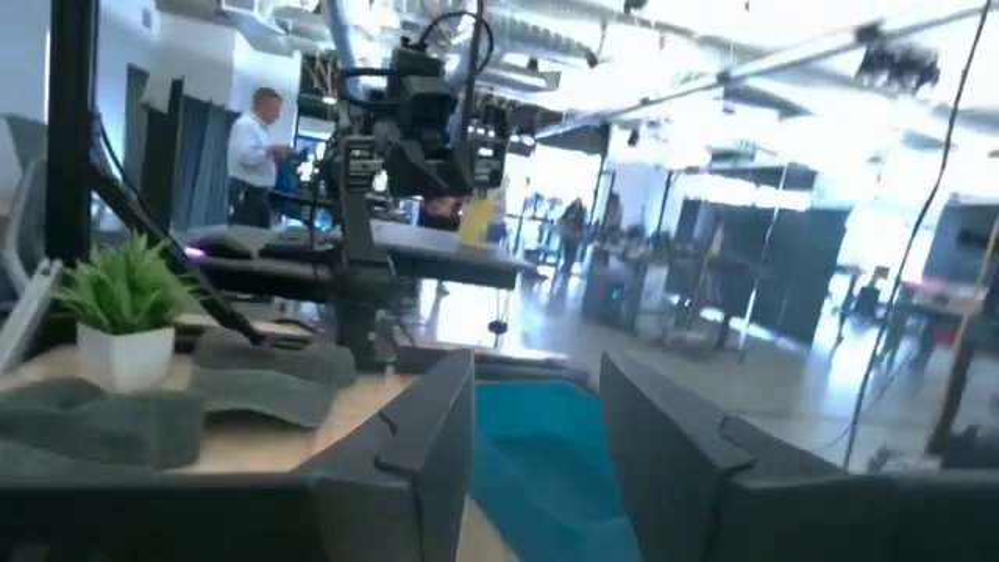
**Once the photo is flipped left to right, which side of the frame holds the grey hat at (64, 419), left or right?**
right

**Suppose the picture were reflected as in a mirror. Where would the gripper sit relative to the grey hat, right or left?**
left

